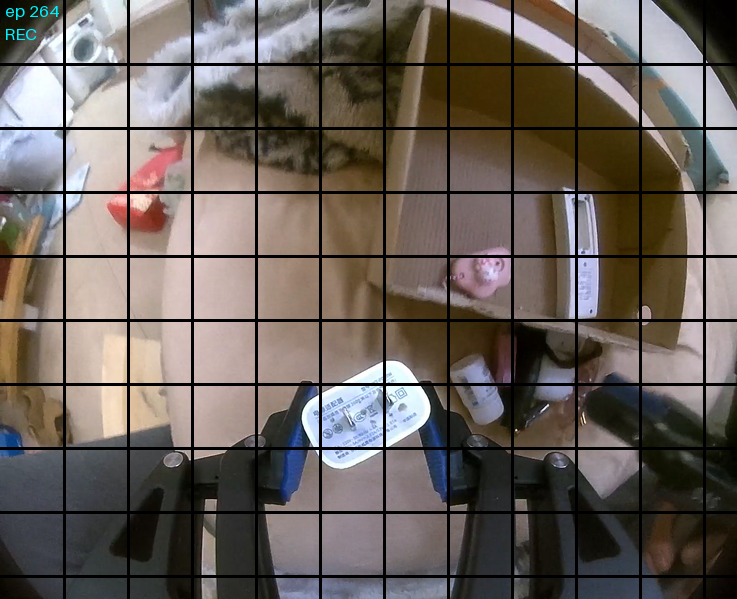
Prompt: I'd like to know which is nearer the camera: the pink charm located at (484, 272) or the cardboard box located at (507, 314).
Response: cardboard box

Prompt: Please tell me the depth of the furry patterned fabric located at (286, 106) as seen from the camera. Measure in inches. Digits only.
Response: 6.7

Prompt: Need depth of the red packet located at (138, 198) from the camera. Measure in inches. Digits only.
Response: 22.6

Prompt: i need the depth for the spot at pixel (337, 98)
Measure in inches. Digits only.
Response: 6.6

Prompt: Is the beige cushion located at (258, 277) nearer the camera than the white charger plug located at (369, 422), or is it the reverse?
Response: white charger plug

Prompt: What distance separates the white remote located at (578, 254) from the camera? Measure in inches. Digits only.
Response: 7.8

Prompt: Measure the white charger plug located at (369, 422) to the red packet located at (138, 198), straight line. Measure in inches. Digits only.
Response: 35.1

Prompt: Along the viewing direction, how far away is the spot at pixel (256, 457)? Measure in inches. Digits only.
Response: 2.8

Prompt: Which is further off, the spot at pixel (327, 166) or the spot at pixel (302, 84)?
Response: spot at pixel (327, 166)

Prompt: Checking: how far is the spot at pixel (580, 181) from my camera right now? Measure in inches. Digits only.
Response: 8.2

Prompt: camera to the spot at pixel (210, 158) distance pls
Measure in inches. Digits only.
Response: 8.5

